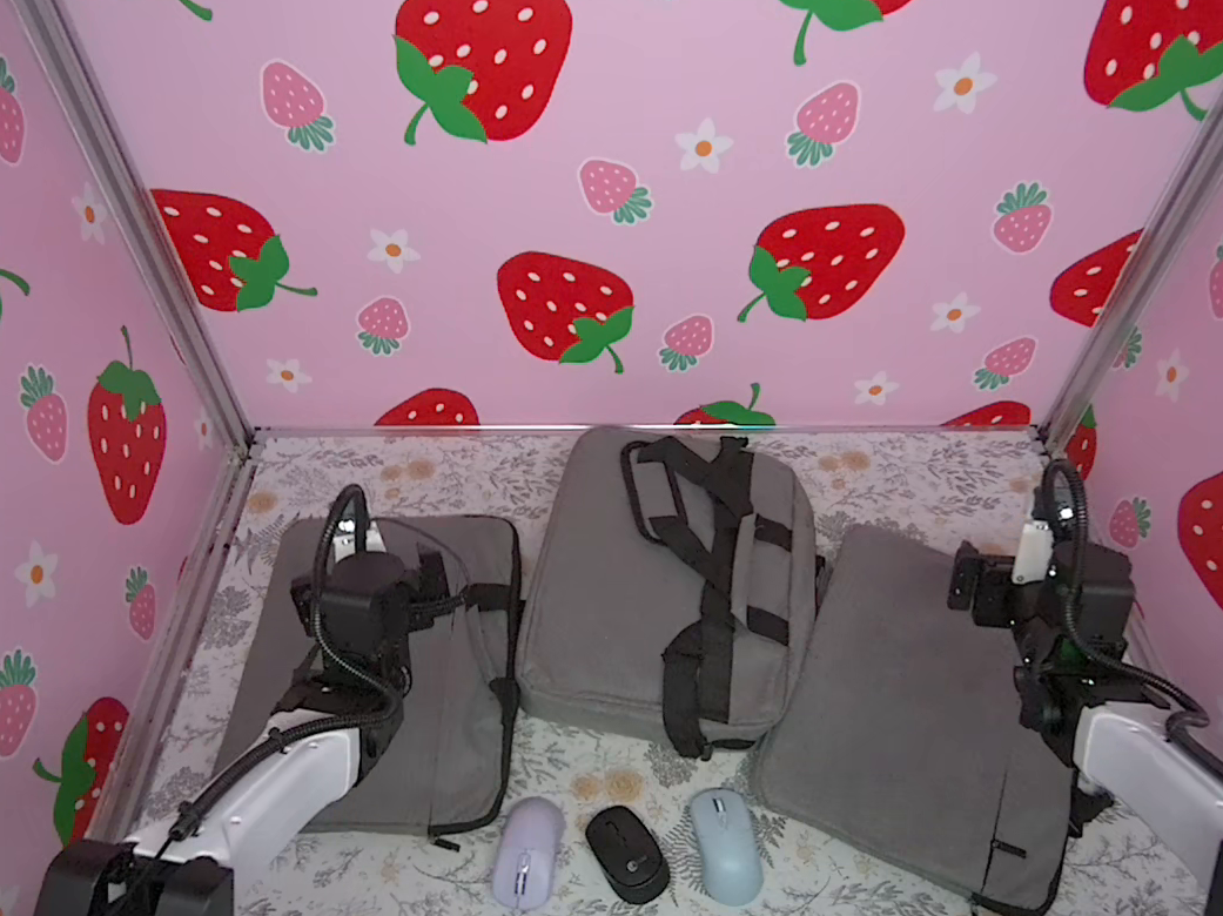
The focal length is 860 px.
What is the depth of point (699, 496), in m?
1.086
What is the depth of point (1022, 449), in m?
1.227
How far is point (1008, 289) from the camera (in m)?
1.098
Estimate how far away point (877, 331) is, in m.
1.149
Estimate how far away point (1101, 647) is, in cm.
67.6
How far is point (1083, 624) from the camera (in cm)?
66.7
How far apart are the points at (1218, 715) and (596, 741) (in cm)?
68.9
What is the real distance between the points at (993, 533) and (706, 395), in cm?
42.5
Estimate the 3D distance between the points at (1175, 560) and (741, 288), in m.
0.606
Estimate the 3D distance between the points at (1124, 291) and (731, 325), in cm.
49.0
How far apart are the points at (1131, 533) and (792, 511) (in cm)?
44.3
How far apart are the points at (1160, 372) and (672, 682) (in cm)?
71.2
